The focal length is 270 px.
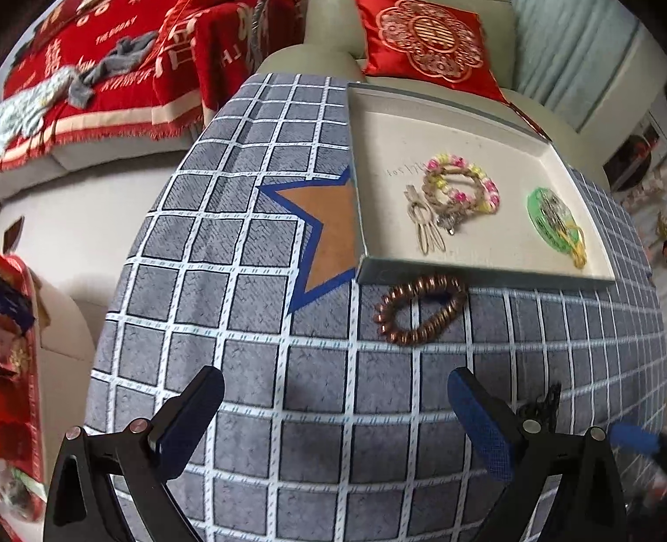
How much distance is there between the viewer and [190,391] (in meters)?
0.079

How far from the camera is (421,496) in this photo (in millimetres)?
112

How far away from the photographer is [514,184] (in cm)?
23.4

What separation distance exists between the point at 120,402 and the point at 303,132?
10.58 inches

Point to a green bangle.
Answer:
(549, 214)

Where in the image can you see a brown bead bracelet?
[420, 313]

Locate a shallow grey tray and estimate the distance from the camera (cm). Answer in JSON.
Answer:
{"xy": [486, 278], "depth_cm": 15.9}

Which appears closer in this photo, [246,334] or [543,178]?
[246,334]

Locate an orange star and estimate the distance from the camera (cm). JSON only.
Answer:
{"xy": [328, 237], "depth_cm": 18.3}

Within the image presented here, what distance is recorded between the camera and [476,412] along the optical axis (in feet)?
0.247

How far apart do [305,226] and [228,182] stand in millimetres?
79

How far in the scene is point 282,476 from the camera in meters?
0.115

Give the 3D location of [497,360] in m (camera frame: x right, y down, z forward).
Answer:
(0.113, 0.059, 0.153)

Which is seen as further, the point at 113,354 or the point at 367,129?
the point at 367,129

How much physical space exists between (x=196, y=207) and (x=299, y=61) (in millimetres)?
454

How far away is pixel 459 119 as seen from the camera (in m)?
0.256

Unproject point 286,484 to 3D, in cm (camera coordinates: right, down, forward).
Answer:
(-2.6, 11.7, 11.3)

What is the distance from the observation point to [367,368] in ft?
0.481

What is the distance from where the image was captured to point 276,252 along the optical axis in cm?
17.4

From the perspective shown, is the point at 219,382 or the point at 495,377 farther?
the point at 495,377

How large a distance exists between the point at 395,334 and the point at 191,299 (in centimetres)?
12.9

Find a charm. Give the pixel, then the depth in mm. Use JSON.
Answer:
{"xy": [429, 223], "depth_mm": 190}

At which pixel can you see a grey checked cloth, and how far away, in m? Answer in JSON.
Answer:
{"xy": [245, 298], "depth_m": 0.161}
